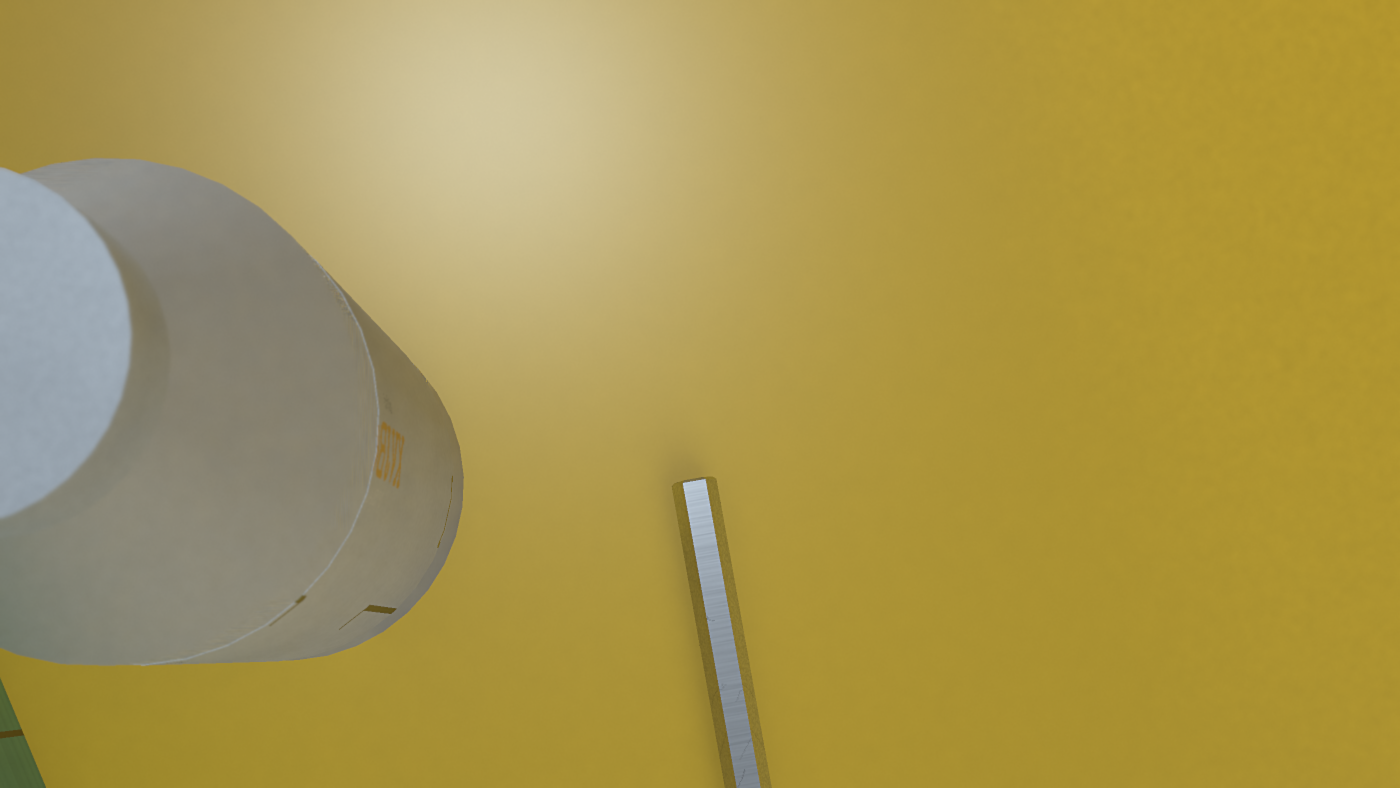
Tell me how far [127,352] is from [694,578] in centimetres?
15.3

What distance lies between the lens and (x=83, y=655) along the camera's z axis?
0.209m

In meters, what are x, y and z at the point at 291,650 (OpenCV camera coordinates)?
(-0.053, 0.033, 0.272)

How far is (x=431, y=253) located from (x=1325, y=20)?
144 millimetres

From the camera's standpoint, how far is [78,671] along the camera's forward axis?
1.032 ft

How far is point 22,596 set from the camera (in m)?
0.198

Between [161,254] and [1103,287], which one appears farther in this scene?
[1103,287]

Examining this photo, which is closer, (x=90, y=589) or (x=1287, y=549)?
(x=90, y=589)

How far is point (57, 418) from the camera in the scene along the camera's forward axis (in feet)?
0.553

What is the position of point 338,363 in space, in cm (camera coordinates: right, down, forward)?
(-3.7, -0.3, 21.3)

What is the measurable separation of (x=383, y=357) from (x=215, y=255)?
4.6 centimetres

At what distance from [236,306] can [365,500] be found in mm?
37

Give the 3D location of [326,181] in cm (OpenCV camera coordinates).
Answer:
(-5.8, -3.3, 32.4)

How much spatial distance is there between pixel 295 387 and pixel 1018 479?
145 millimetres

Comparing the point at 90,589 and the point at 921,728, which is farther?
the point at 921,728

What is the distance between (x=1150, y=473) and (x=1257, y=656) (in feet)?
0.104

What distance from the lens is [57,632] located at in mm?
205

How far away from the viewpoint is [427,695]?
0.315 metres

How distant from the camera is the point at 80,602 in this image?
0.199 m

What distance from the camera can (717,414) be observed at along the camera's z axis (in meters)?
0.320

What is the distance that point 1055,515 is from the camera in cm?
31.8
